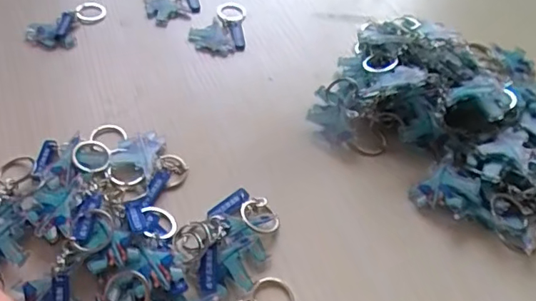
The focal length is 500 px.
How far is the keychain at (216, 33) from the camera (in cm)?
43.9
